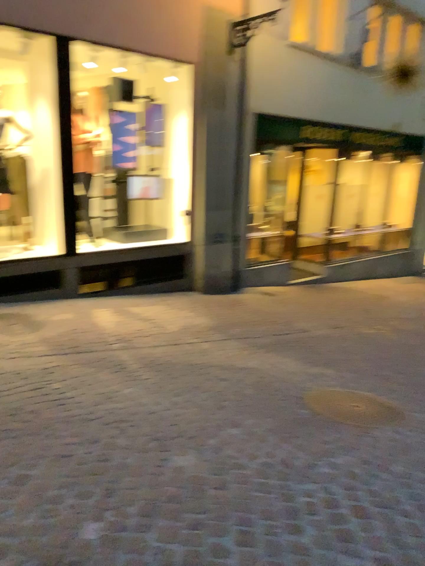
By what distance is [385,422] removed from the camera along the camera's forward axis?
307 centimetres

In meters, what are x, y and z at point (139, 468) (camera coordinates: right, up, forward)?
(-0.35, -0.92, 2.25)

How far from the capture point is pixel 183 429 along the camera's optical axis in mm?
2699

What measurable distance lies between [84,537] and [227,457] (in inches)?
34.6

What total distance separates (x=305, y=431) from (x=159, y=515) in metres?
1.19

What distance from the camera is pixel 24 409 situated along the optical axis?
276cm

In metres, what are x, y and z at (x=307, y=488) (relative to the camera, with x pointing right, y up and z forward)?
(0.45, -1.00, 2.20)

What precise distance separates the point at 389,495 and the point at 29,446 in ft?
5.82

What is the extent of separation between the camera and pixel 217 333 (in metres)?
4.93

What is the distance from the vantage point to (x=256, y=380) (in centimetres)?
367

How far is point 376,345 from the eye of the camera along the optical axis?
4938 millimetres

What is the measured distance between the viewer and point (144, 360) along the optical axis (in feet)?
12.7

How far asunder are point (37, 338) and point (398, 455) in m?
3.03

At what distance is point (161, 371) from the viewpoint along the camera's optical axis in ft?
12.0

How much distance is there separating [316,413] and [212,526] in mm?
1412

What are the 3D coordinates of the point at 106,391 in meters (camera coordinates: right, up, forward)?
(-0.71, -0.77, 3.15)

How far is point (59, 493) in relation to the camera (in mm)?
2008
